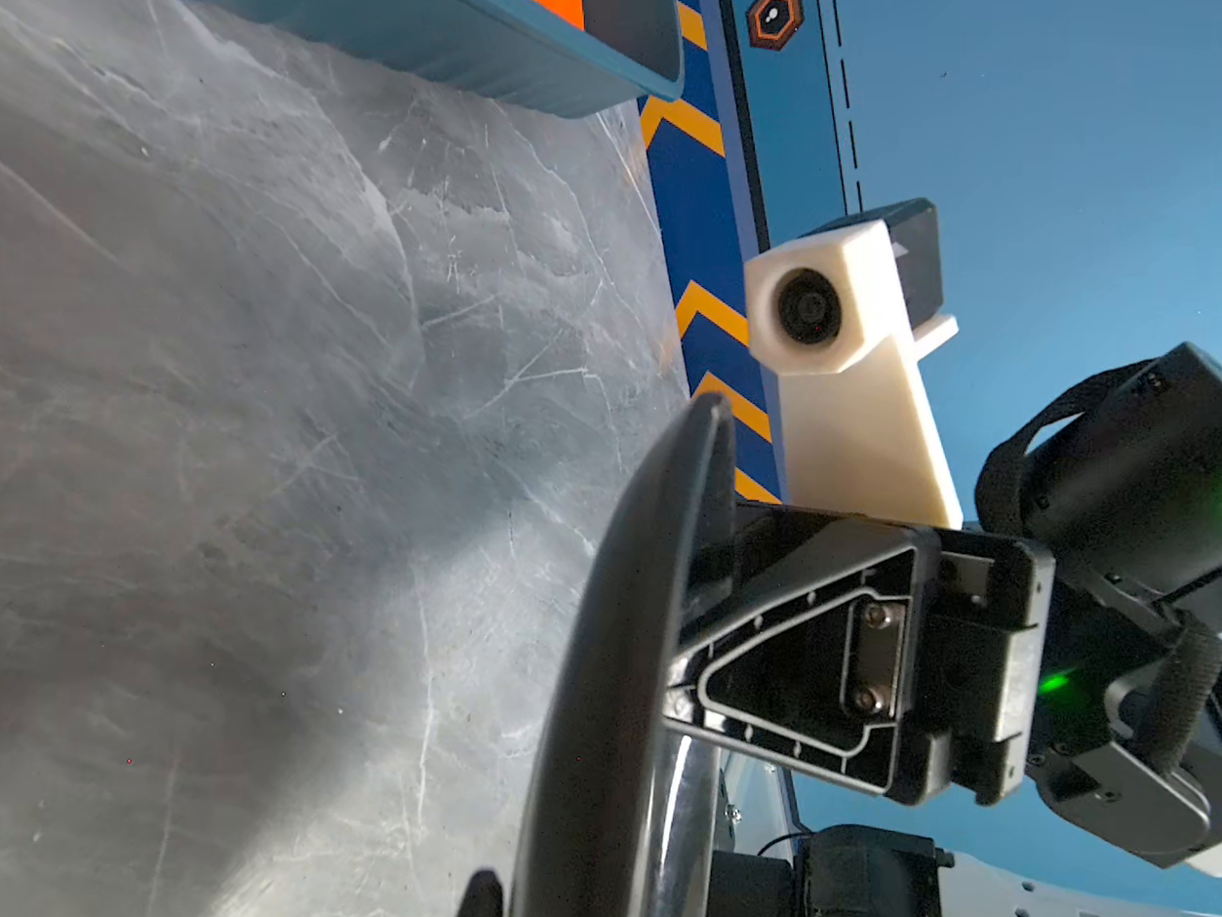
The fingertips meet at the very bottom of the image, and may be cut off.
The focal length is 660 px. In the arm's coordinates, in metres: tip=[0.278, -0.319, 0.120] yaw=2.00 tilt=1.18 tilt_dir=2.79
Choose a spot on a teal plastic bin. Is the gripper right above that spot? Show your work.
Teal plastic bin: pixel (428, 17)
Going straight down, the gripper lands at: (114, 845)
Error right in the image ~ 0.026 m
Error up in the image ~ 0.210 m
Image right, in the arm's axes = (cos(yaw), sin(yaw)) = (cos(2.00), sin(2.00)) = (-0.416, 0.909)
Image up, in the arm's axes = (-sin(yaw), cos(yaw)) = (-0.909, -0.416)
Move = error right * image right + error up * image up = 0.026 * (-0.416, 0.909) + 0.210 * (-0.909, -0.416) = (-0.202, -0.064) m
New position = tip + move = (0.278, -0.319) + (-0.202, -0.064) = (0.076, -0.383) m
Distance to move = sqrt((-0.202)**2 + (-0.064)**2) = 0.212 m
Lined up (within 0.02 m)? 0.212 >= 0.02, so no
